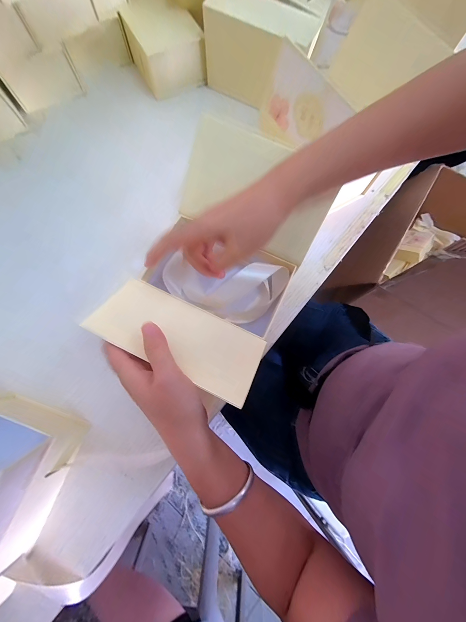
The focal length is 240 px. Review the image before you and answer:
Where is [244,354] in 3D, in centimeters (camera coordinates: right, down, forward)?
(1.1, 4.3, 23.9)

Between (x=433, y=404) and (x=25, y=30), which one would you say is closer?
(x=433, y=404)

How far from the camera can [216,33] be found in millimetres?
347

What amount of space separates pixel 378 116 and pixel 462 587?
0.997 feet

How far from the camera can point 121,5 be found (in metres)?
0.38

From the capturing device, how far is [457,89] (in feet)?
0.57

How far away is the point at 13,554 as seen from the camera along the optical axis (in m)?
0.22

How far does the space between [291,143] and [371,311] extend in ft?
1.87

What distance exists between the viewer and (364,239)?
63.2 centimetres

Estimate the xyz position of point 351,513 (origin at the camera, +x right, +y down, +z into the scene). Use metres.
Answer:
(0.105, 0.180, 0.213)

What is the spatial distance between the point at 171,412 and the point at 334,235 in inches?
12.62

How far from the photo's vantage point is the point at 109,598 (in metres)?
0.42

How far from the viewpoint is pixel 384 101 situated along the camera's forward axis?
18.3cm

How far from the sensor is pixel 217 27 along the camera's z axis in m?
0.34

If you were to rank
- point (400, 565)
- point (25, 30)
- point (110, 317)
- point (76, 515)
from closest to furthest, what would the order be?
point (400, 565)
point (110, 317)
point (76, 515)
point (25, 30)

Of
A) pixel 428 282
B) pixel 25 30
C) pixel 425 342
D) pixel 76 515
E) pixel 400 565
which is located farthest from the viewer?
pixel 425 342

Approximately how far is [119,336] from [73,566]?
0.25m

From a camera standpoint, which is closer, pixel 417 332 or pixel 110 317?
pixel 110 317

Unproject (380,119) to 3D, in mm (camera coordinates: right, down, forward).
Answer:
(114, -148, 185)

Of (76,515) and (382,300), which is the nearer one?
(76,515)

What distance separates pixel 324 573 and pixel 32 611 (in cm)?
29.4

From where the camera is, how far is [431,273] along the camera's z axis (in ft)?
1.89

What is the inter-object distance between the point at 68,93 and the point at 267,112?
0.34 m
